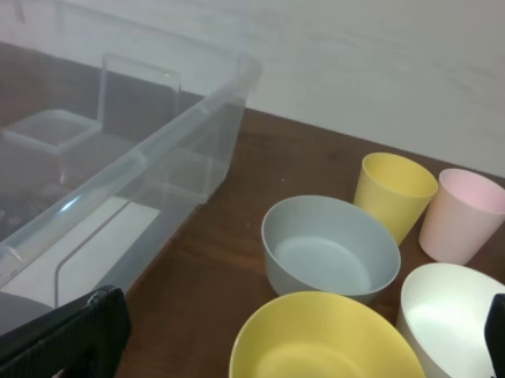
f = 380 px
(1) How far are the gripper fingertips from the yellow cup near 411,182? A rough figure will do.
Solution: 32 centimetres
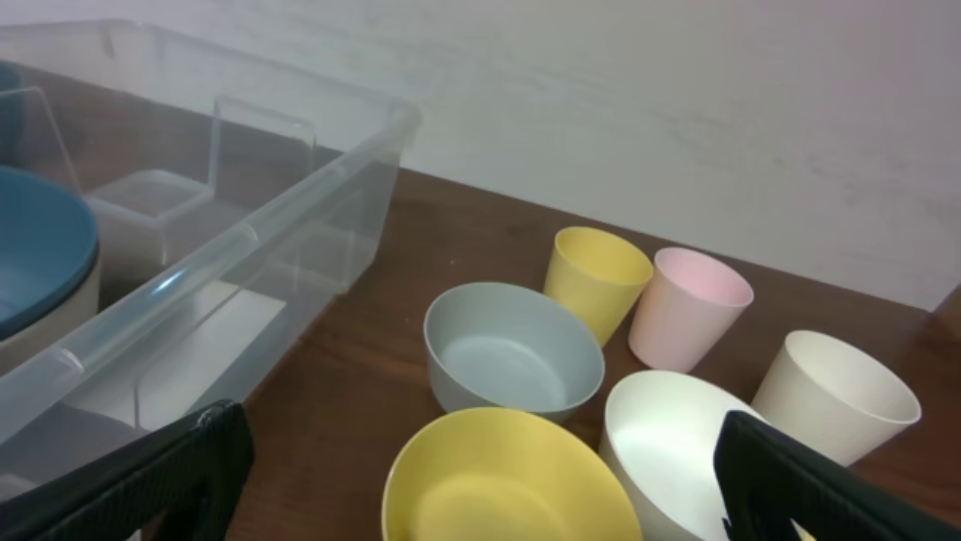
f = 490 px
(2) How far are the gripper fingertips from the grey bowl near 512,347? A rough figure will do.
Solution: 28 centimetres
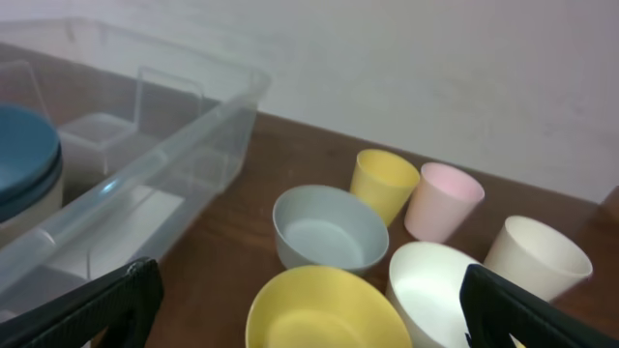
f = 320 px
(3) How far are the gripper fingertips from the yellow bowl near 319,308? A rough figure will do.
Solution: 19 centimetres
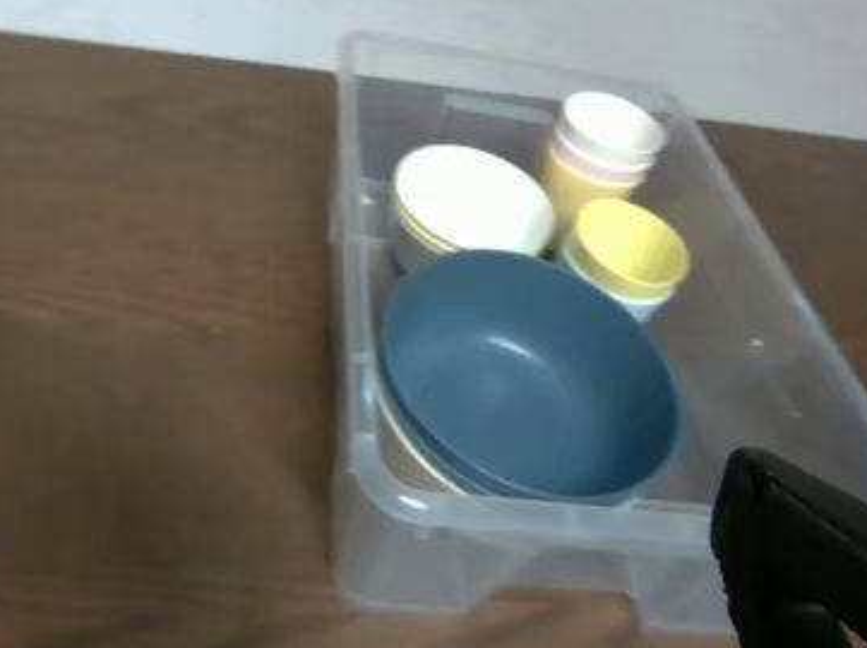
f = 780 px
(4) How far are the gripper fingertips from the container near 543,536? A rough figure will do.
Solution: 25 centimetres
